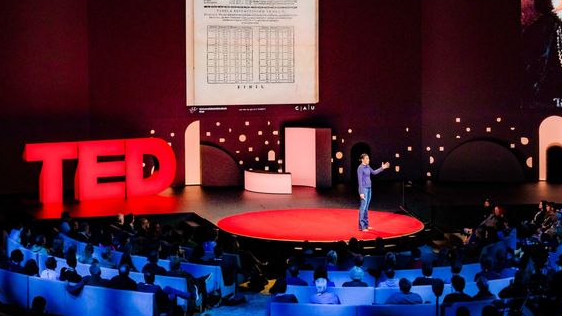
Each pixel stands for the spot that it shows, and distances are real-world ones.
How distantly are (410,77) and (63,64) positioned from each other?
7.32 meters

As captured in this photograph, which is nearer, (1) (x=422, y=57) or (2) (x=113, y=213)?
(2) (x=113, y=213)

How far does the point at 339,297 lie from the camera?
11.3m

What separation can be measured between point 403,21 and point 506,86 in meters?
2.57

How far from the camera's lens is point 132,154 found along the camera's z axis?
20.0 metres

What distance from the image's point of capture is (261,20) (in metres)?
21.0

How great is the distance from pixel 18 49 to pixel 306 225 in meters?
6.83

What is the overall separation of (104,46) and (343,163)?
5625 millimetres

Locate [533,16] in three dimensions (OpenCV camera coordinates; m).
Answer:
(5.09, -2.86, 21.02)

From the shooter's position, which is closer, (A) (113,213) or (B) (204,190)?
(A) (113,213)

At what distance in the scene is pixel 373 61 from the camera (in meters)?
22.1

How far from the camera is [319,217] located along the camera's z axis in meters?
17.9

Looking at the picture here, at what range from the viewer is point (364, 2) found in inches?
862

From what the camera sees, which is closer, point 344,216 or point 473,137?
point 344,216

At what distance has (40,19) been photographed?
1998cm

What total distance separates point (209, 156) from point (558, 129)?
7.41m

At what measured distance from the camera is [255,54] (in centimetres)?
2106

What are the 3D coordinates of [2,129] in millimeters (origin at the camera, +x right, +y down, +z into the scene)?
(-5375, -551, 19825)

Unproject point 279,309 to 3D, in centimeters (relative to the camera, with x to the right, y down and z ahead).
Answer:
(-1, 157, 1072)

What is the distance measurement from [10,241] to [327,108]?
370 inches

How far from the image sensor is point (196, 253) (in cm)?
1356
